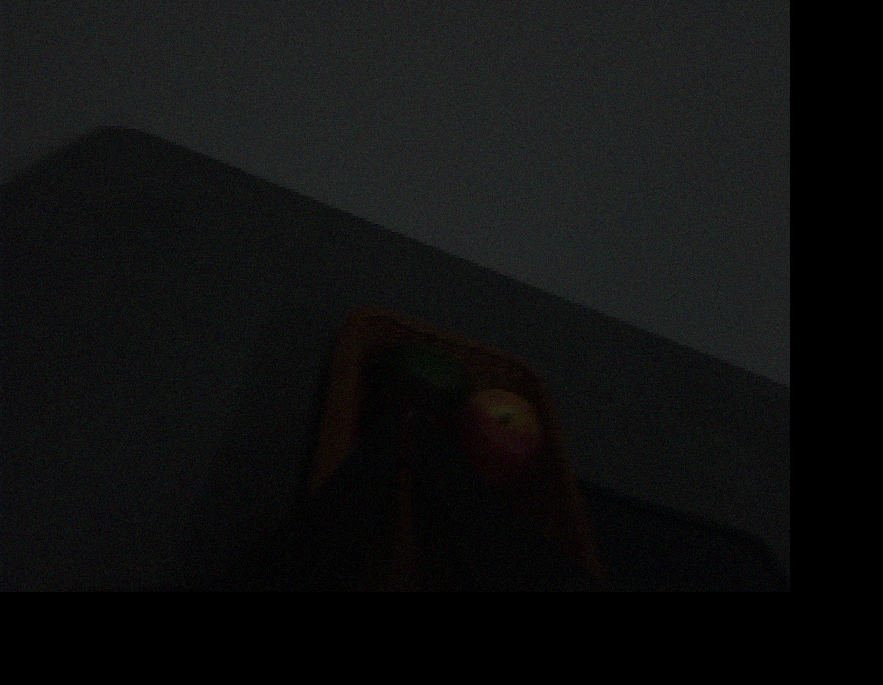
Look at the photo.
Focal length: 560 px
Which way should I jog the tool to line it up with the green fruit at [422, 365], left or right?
right
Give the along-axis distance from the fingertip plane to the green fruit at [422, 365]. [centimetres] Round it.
29
